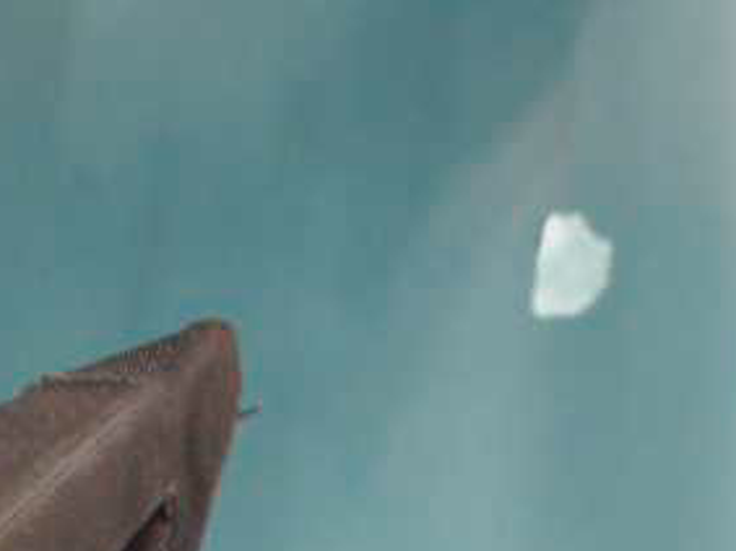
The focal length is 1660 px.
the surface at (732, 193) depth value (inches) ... 10.9
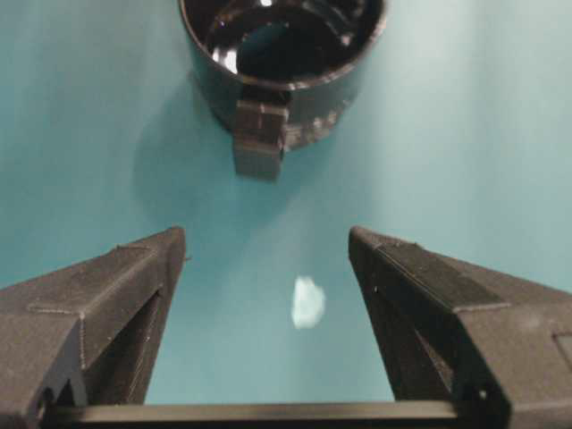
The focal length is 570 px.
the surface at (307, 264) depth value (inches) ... 9.2
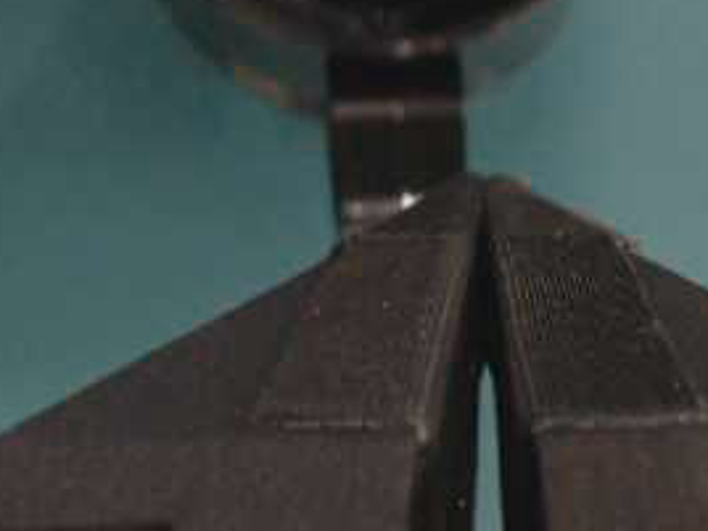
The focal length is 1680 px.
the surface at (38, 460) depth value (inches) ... 3.7
